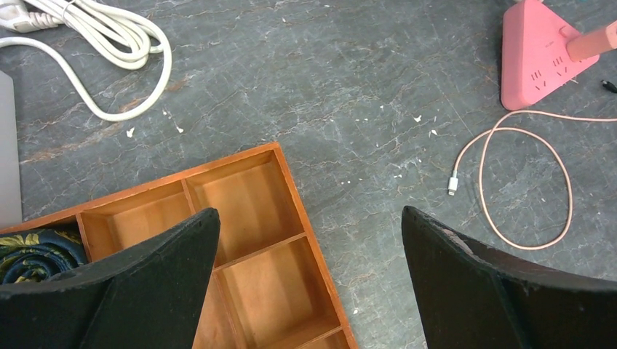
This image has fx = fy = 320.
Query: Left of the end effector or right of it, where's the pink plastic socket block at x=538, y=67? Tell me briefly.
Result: Right.
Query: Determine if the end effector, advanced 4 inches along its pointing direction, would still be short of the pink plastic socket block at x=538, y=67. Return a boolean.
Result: true
